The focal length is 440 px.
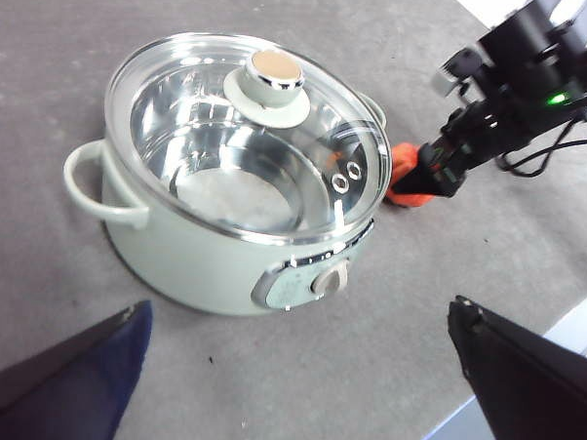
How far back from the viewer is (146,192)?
1.019 feet

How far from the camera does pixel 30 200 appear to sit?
0.429m

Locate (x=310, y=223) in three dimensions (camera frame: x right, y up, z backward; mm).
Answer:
(16, -4, -426)

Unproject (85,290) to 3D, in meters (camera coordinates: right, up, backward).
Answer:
(-0.182, -0.062, -0.393)

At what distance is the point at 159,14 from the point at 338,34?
306 mm

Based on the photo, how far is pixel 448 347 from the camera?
466mm

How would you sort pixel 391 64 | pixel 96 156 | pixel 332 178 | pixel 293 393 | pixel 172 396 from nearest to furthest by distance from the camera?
pixel 96 156 < pixel 172 396 < pixel 293 393 < pixel 332 178 < pixel 391 64

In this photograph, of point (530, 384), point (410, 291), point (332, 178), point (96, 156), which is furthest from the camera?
point (410, 291)

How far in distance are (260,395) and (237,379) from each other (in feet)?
0.081

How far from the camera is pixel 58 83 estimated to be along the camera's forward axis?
20.84 inches

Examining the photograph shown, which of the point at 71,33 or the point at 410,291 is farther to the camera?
the point at 71,33

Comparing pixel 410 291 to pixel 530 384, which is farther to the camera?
pixel 410 291

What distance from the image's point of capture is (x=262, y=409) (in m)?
0.376

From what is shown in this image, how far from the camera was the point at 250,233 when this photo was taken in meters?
0.309

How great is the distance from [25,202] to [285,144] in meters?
0.256

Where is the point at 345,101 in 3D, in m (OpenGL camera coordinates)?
(0.052, 0.119, -0.445)

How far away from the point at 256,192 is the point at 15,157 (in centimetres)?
24.4

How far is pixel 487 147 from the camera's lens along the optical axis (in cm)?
43.9

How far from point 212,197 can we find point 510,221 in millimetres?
421

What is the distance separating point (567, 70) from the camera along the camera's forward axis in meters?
0.364

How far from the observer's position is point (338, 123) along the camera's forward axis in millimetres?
444

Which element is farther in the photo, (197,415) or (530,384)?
(197,415)

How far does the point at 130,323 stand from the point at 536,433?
0.320 feet
